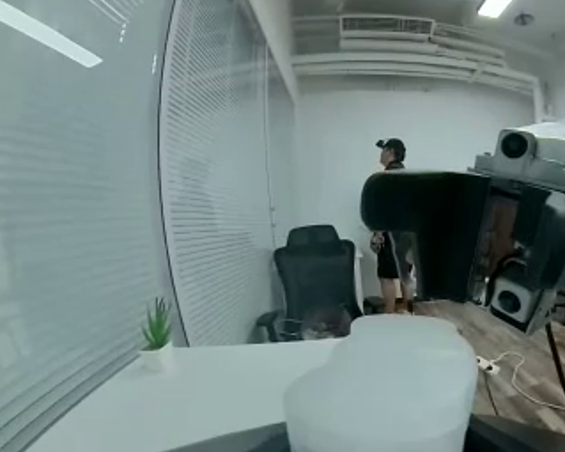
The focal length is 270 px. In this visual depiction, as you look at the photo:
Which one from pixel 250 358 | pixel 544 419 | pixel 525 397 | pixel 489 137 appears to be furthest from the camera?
pixel 489 137

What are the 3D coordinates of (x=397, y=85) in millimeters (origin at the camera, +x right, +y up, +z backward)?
(1206, 1713, -2896)

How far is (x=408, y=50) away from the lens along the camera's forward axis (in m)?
2.368

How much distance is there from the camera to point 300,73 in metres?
2.820

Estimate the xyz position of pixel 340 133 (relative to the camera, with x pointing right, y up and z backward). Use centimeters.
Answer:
(59.0, 103.1, -295.7)

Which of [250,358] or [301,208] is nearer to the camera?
[250,358]

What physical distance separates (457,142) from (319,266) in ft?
8.015

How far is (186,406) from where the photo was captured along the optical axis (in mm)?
367

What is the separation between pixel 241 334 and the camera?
1.141 metres

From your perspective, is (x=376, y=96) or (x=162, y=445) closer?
(x=162, y=445)

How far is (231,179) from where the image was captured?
1.270 meters

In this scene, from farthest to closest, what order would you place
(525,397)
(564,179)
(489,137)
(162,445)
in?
1. (489,137)
2. (525,397)
3. (162,445)
4. (564,179)

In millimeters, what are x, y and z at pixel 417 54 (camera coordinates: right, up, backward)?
(1193, 1847, -2392)

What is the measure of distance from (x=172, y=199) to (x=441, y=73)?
298.1 cm

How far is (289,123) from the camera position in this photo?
2582 mm

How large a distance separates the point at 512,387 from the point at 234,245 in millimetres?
1759

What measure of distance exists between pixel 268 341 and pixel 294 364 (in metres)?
1.043

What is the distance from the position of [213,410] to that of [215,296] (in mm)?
660

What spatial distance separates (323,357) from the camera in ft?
1.483

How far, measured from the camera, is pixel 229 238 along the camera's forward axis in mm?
1194

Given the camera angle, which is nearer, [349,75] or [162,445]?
[162,445]

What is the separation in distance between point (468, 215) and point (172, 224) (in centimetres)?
81.2

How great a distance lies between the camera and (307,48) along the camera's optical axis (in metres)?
2.885
